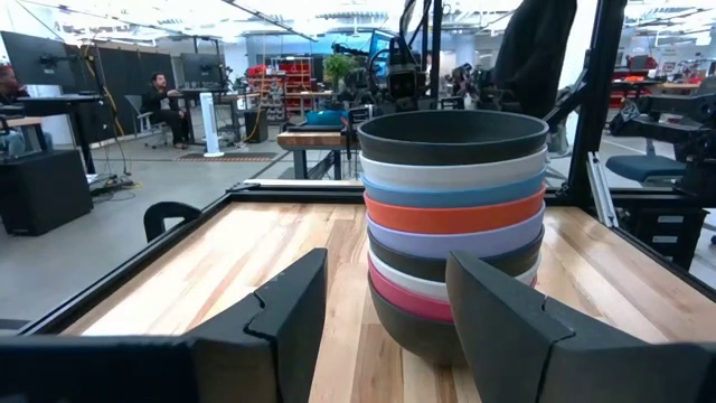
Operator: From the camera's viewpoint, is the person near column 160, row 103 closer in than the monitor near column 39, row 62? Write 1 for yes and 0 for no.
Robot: 0
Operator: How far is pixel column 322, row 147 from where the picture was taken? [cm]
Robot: About 174.4 cm.
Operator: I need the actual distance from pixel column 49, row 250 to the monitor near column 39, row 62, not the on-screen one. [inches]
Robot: About 78.6 in, straight-line.
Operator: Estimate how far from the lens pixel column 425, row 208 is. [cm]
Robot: That's 24.4 cm.
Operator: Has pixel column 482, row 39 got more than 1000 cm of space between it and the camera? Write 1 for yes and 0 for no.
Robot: 0
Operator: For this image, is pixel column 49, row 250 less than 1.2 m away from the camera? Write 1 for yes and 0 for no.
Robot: 0
